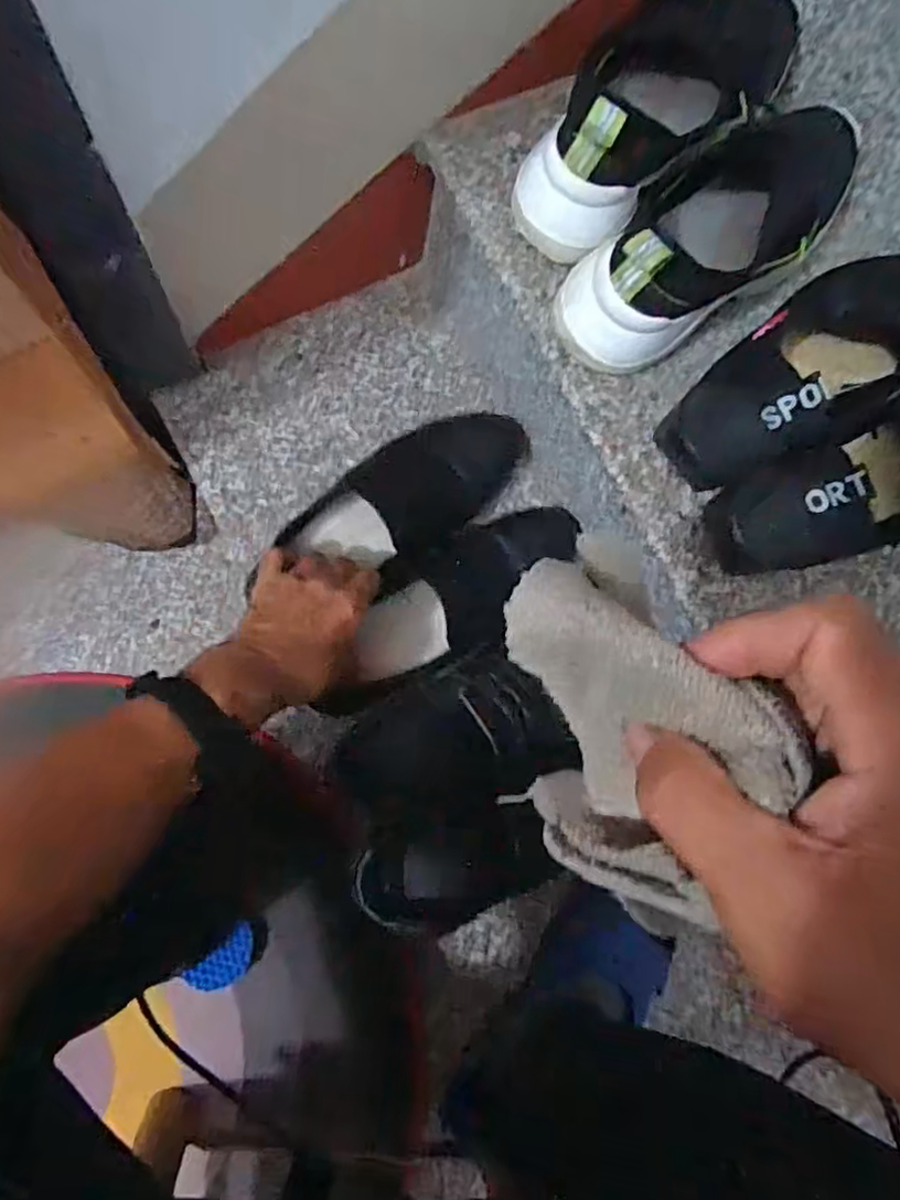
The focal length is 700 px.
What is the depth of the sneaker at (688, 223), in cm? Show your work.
Edge pixels: (557, 335), (859, 129)
True size across the line of sight ≈ 25.1 cm
Apparent size = √((859 − 557)² + (335 − 129)²) = 366 px
Depth = focal length × true size / apparent size = 700 × 25.1 / 366 = 48.0 cm
